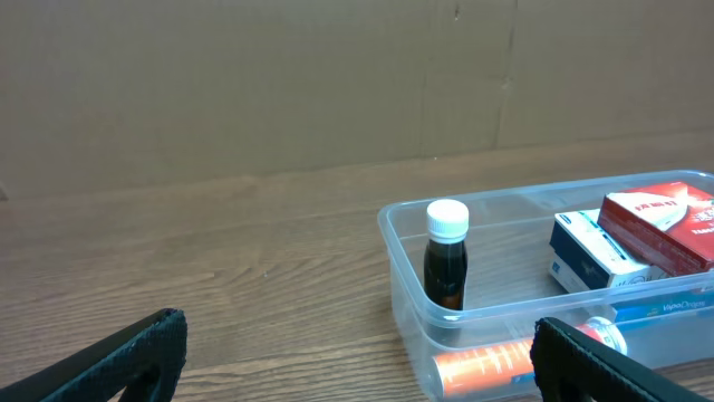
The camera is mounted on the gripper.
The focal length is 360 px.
How far off are the gripper fingertips from the red box seen at x=655, y=217? (Unit: millimeters) Number only. 280
aligned with the bottle seen at x=447, y=212 within 50 millimeters? Reply YES or NO. NO
Say whether the container seen at x=502, y=289 is less than 500 millimeters from the pincer tips. Reply YES or NO. YES
How far ahead of the fingertips, along the approach axis, is the bottle seen at x=447, y=212? (Unit: millimeters) Number only. 156
